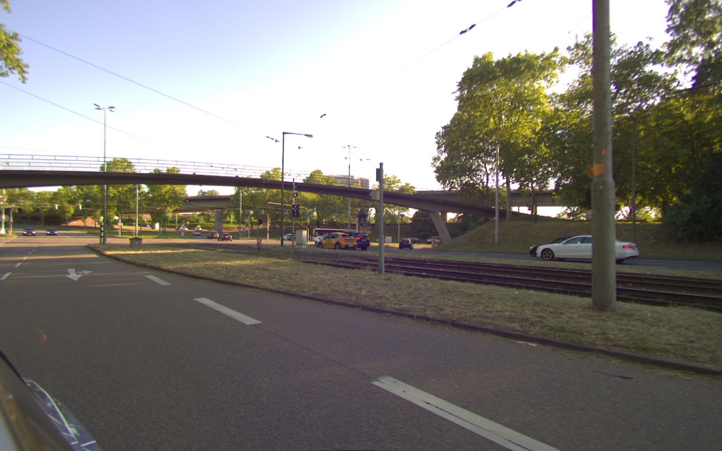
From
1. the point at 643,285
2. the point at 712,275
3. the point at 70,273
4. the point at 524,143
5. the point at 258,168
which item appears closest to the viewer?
the point at 643,285

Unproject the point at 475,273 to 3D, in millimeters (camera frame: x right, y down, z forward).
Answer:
(3801, 1493, 11838)

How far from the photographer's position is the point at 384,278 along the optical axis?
9528 mm

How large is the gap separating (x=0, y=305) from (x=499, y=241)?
37613 millimetres

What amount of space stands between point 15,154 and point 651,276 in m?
41.1

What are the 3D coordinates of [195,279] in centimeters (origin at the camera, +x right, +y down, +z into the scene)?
(-474, 161, 1115)

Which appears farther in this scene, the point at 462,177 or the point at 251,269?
the point at 462,177

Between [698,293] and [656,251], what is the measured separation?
12.0 meters

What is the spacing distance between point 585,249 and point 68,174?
37909 mm

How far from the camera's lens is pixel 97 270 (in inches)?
569

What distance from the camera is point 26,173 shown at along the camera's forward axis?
30.1 m

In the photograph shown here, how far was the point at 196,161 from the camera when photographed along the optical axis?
34892 mm

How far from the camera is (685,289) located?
792 cm

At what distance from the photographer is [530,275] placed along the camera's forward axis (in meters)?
10.5

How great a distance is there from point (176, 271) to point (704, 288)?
49.9ft

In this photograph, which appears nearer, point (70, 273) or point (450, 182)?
point (70, 273)

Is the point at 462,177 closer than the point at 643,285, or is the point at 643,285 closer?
the point at 643,285

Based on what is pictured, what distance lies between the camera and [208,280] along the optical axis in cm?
1087

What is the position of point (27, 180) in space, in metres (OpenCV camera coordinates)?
(-27.23, -3.49, 31.11)

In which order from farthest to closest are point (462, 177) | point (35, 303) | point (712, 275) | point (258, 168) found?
1. point (462, 177)
2. point (258, 168)
3. point (712, 275)
4. point (35, 303)

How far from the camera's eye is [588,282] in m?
9.34

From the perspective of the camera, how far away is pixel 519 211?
49.7 metres

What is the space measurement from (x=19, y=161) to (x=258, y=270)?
30405mm
